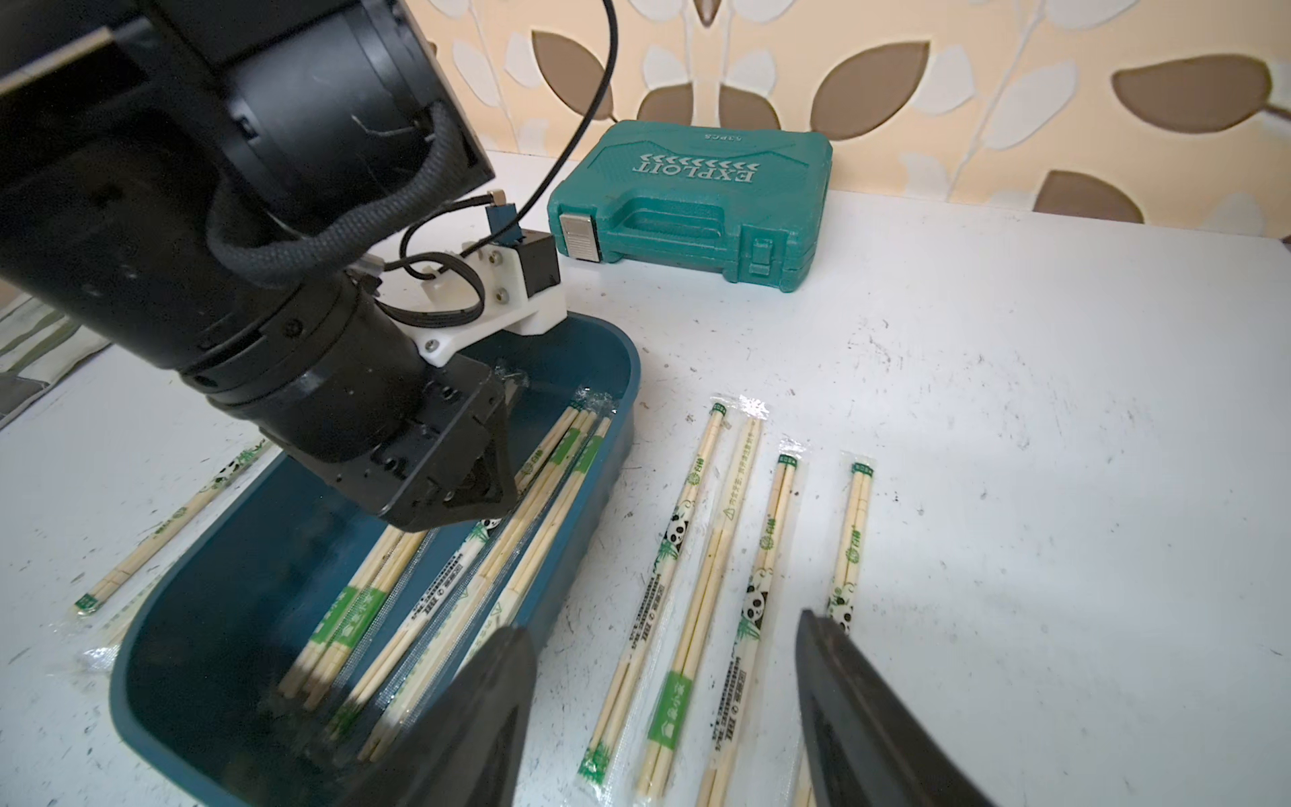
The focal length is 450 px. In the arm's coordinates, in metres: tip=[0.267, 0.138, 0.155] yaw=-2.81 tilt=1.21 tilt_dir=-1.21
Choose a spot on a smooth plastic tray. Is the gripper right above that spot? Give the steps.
Smooth plastic tray: at (226, 620)
Spot straight below the gripper: (680, 754)
Gap right in the image ≈ -0.221 m
Gap up in the image ≈ 0.046 m
Image right, in the arm's axes = (cos(yaw), sin(yaw)) = (cos(-2.81), sin(-2.81)) = (-0.946, -0.326)
Image up, in the arm's axes = (-sin(yaw), cos(yaw)) = (0.326, -0.946)
Move = gap right * image right + gap up * image up = -0.221 * (-0.946, -0.326) + 0.046 * (0.326, -0.946) = (0.224, 0.029) m
New position = tip + move = (0.267, 0.138) + (0.224, 0.029) = (0.491, 0.167) m
Distance to move = sqrt(0.224^2 + 0.029^2) = 0.226 m
Lined up (within 0.02 m)? 0.226 >= 0.02, so no
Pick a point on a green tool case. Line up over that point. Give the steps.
Green tool case: at (692, 197)
Spot straight below the gripper: (680, 754)
Gap right in the image ≈ 0.026 m
Gap up in the image ≈ 0.370 m
Image right, in the arm's axes = (cos(yaw), sin(yaw)) = (cos(-2.81), sin(-2.81)) = (-0.946, -0.326)
Image up, in the arm's axes = (-sin(yaw), cos(yaw)) = (0.326, -0.946)
Move = gap right * image right + gap up * image up = 0.026 * (-0.946, -0.326) + 0.370 * (0.326, -0.946) = (0.096, -0.358) m
New position = tip + move = (0.267, 0.138) + (0.096, -0.358) = (0.363, -0.220) m
Distance to move = sqrt(0.096^2 + (-0.358)^2) = 0.371 m
Lined up to begin with (within 0.02 m)? 0.371 >= 0.02, so no
